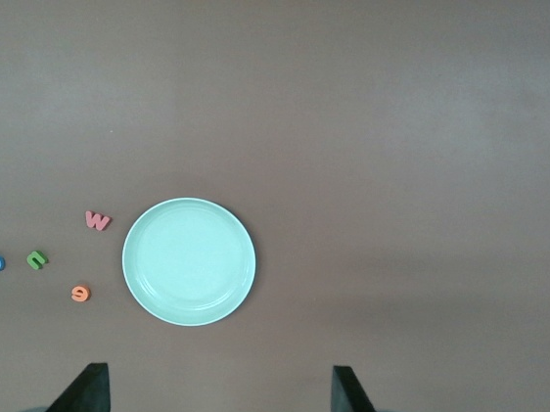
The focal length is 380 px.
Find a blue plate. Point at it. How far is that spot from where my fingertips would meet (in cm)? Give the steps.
Where the fingertips would meet: at (224, 374), depth: about 16.4 cm
Blue plate: at (189, 253), depth: about 58.4 cm
Forward = object depth - fingertip depth = 58.4 - 16.4 = 42.0 cm
Right of the fingertips: about -8.1 cm
Down from the fingertips: about -3.3 cm
Distance = sqrt(forward^2 + right^2 + down^2) = sqrt(42.0^2 + (-8.1)^2 + (-3.3)^2) = 42.9 cm
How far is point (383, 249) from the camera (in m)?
0.585
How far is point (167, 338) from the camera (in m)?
0.617
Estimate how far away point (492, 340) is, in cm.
61.3
